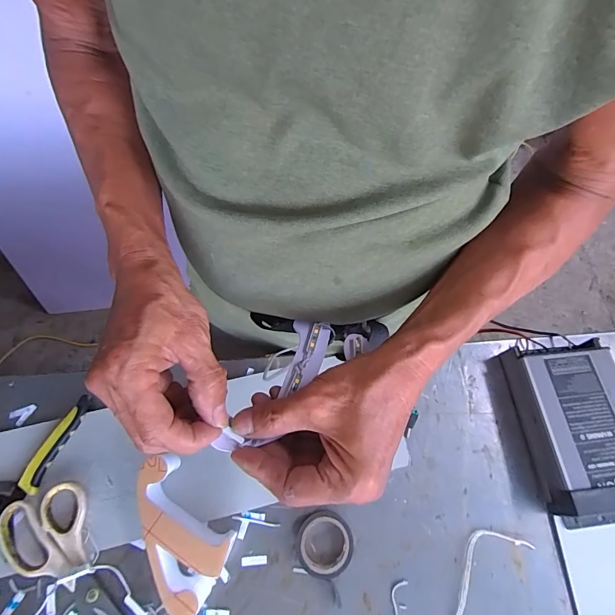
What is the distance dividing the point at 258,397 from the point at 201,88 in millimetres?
212

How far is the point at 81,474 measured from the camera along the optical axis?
41.9cm

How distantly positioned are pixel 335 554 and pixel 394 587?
6.6 centimetres

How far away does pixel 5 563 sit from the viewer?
385mm

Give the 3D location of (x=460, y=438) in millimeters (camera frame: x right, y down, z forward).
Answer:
(180, 153, 441)

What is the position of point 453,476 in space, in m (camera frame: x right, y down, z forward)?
(0.166, 0.190, 0.426)

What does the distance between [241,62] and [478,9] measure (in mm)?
114

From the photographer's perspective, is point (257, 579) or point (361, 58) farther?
point (257, 579)

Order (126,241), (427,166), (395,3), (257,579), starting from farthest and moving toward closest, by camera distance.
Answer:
(257,579)
(126,241)
(427,166)
(395,3)

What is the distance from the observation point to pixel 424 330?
254mm

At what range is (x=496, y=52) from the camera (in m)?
0.15

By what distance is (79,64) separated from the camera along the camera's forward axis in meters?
0.30

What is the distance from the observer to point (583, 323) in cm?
132.2

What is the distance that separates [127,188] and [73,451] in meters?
0.31

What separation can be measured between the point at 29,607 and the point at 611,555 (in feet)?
1.91

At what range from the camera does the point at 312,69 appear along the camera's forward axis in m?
0.18

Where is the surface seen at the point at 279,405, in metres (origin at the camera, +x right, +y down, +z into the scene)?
(-0.018, 0.064, 0.252)

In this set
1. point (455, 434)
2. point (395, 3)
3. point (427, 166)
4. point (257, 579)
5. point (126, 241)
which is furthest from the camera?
point (455, 434)

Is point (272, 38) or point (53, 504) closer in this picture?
point (272, 38)

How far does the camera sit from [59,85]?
309mm

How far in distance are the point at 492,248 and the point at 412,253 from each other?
0.226 ft

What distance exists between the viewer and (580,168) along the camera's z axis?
0.847ft

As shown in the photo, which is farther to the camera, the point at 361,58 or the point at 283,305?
the point at 283,305
